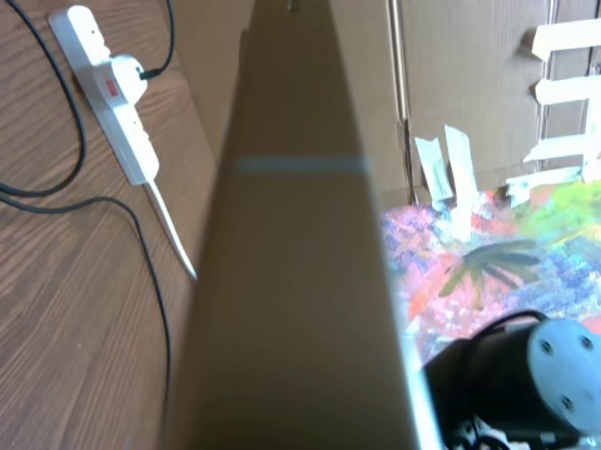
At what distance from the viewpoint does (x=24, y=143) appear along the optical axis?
1.144 ft

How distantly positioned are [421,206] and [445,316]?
420mm

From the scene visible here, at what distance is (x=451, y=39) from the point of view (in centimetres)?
83.0

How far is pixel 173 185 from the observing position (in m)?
0.656

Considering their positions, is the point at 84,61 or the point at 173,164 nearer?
the point at 84,61

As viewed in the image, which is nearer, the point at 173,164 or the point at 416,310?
the point at 173,164

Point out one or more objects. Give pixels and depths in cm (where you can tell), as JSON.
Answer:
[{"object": "phone", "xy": [289, 250]}, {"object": "socket", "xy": [114, 93], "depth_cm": 44.0}]

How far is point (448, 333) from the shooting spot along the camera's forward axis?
129.8 cm

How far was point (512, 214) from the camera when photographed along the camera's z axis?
3.509 ft

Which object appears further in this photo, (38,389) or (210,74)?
(210,74)

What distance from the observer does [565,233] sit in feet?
3.641

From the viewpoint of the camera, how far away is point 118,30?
1.858 feet

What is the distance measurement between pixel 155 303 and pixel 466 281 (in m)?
0.947

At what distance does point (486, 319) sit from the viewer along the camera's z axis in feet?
4.165

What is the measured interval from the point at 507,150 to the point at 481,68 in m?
0.219

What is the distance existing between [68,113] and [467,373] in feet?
1.428

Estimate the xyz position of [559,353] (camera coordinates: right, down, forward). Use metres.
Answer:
(0.133, 0.066, 0.207)

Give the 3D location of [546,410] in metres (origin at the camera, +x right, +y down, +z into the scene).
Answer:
(0.119, 0.090, 0.194)
